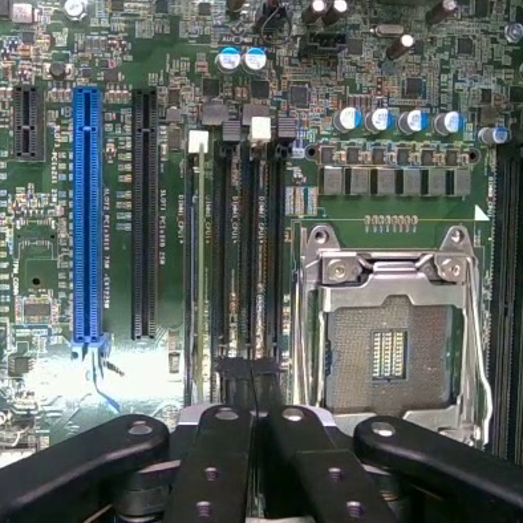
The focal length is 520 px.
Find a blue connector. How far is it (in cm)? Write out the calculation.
Position in the image: (88, 185)
Edge pixels: (89, 88), (89, 348)
Span in pixels = 348 − 88 = 260 px
Physical span ≈ 9.2 cm
Distance from the camera = focal length × physical span / span in pixels = 520 × 9.2 / 260 = 18.4 cm
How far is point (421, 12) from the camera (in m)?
0.204
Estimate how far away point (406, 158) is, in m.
0.205
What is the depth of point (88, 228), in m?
0.188
